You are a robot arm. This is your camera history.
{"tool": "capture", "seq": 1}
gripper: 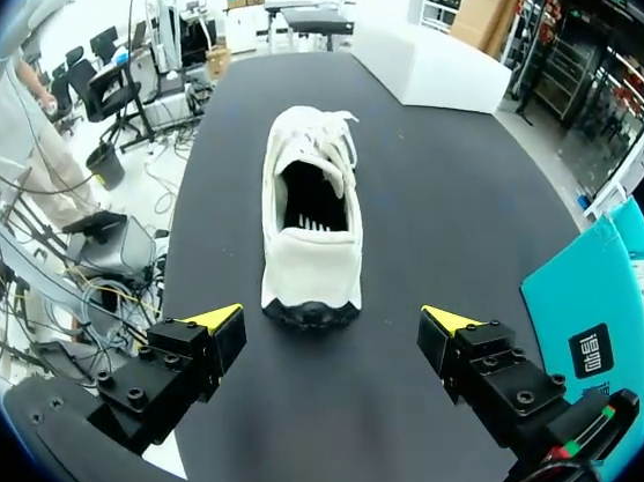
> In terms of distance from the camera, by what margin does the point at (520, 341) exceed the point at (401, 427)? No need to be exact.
3 centimetres
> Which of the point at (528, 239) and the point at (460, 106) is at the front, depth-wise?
The point at (528, 239)
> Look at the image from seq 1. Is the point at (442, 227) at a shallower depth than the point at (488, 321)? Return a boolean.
False
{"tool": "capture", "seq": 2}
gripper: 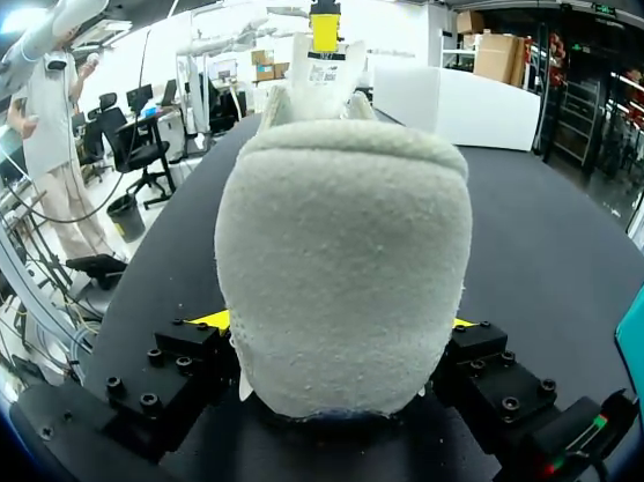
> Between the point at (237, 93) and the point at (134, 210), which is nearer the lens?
The point at (134, 210)
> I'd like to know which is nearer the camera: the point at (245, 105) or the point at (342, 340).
The point at (342, 340)
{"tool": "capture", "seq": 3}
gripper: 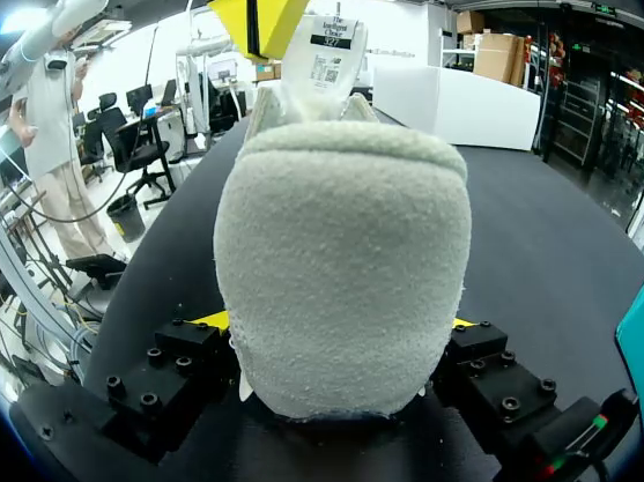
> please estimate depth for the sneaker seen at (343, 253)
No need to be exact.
5 centimetres
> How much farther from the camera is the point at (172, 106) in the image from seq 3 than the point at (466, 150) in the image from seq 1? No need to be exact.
116 centimetres
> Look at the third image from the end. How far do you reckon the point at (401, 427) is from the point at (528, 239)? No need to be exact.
31 centimetres
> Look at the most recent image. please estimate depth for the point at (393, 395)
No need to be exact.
6 centimetres
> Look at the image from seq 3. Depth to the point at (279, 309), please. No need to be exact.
6 centimetres
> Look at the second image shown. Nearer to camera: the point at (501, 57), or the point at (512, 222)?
The point at (512, 222)
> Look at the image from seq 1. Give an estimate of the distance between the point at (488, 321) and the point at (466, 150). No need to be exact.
31 centimetres
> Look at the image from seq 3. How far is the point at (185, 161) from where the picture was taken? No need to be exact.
159 centimetres
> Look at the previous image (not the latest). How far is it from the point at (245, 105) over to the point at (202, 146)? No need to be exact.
270 centimetres
